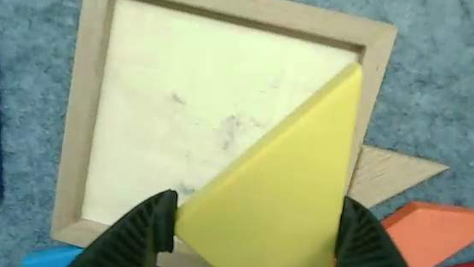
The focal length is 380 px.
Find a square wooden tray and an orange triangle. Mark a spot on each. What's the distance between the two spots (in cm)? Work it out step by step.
Square wooden tray: pixel (190, 66), depth: about 15.9 cm
Orange triangle: pixel (429, 232), depth: about 15.7 cm
Offset in the image plane: about 11.8 cm
Depth offset = 15.9 - 15.7 = 0.2 cm
Straight-line distance = sqrt(offset in the image plane^2 + depth offset^2) = sqrt(11.8^2 + 0.2^2) = 11.8 cm
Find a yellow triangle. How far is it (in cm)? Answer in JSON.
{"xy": [262, 222], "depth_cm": 10.8}
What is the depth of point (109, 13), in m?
0.156
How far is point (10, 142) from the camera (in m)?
0.175
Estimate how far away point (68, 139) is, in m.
0.163
